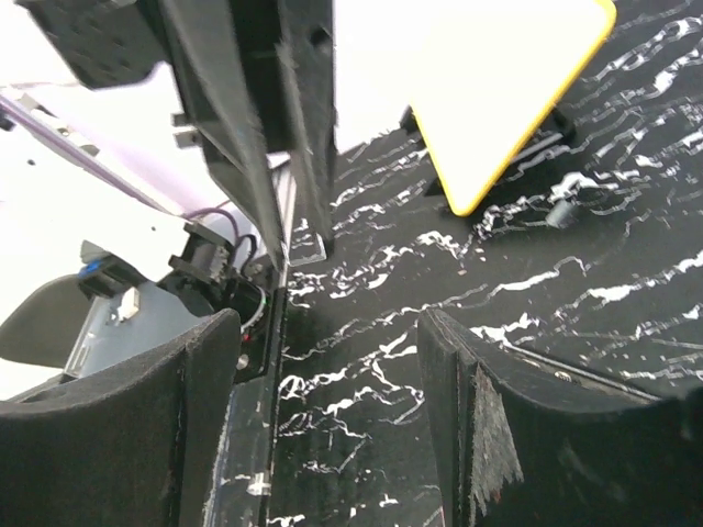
From the surface at (115, 148), how far is the surface at (237, 347)? Answer: 73.2 cm.
Is the surface at (115, 148) further back in the scene than the surface at (219, 29)? Answer yes or no. Answer: Yes.
Find the real distance, not the image one, between the surface at (219, 29) and the surface at (18, 322). Answer: 132.1 cm.
What's the spatial distance between the surface at (231, 264) and the surface at (594, 33)? Answer: 41.8 cm.
From this vantage point, how far off is the surface at (594, 33)? Answer: 31.0 cm.
Now determine: the surface at (237, 347) or the surface at (231, 264), which is farther from the camera? Answer: The surface at (231, 264).
Less than 70 cm between the lens and the surface at (471, 189)? Answer yes or no. Answer: Yes.
depth of the surface at (18, 322) Answer: 113.9 cm.
